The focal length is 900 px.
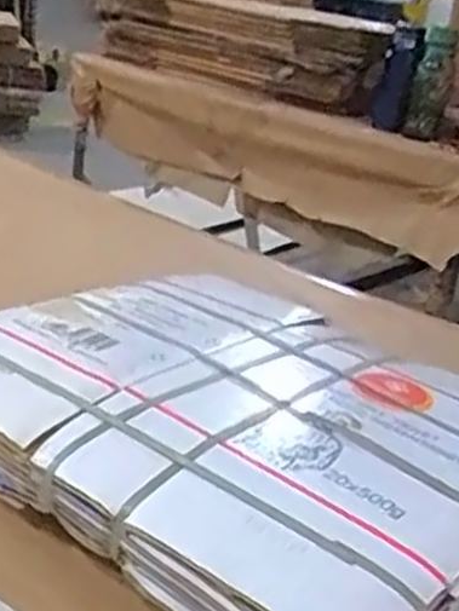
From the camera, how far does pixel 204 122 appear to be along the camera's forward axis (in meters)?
2.099

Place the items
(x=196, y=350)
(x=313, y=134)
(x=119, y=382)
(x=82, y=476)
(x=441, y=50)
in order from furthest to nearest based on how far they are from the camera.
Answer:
(x=313, y=134) > (x=441, y=50) > (x=196, y=350) > (x=119, y=382) > (x=82, y=476)

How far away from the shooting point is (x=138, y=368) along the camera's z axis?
78.9 centimetres

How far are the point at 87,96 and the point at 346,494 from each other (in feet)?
5.737

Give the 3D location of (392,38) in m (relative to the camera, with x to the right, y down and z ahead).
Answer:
(0.329, -0.538, 1.884)

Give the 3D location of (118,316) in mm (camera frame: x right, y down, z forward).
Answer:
(-112, 11, 905)

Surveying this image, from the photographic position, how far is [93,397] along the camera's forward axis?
74.8cm

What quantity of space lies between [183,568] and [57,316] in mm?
351

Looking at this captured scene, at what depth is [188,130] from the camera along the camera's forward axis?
6.973ft

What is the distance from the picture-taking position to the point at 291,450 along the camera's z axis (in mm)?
710

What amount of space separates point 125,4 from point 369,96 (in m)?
0.707

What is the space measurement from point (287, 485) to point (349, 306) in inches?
29.54

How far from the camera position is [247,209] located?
2100 mm

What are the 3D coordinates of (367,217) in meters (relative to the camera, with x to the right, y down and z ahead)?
(0.288, -0.183, 1.916)

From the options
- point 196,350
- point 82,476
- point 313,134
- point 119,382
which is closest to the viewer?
point 82,476

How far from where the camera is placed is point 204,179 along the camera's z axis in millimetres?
2148

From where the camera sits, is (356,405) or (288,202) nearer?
(356,405)

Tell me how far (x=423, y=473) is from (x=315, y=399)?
12.6 cm

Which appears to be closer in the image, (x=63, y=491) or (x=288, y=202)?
(x=63, y=491)

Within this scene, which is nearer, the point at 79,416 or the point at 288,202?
the point at 79,416

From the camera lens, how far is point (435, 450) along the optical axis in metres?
0.739

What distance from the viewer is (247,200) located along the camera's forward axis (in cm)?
208.3

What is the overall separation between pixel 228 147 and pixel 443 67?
1.686 ft
